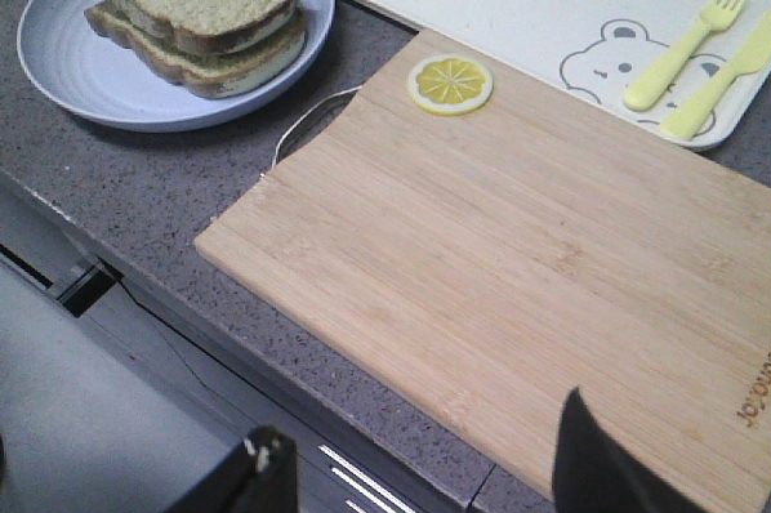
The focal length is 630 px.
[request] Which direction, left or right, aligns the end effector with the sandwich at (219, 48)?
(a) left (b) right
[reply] a
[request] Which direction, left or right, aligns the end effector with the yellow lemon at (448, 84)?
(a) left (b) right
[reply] b
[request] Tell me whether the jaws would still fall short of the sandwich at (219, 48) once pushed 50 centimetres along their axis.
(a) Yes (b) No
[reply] b
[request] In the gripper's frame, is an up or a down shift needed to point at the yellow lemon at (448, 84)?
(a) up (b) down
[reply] a
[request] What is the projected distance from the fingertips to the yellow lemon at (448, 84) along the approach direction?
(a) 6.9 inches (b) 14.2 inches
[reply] b
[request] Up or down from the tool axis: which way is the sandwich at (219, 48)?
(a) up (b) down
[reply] a
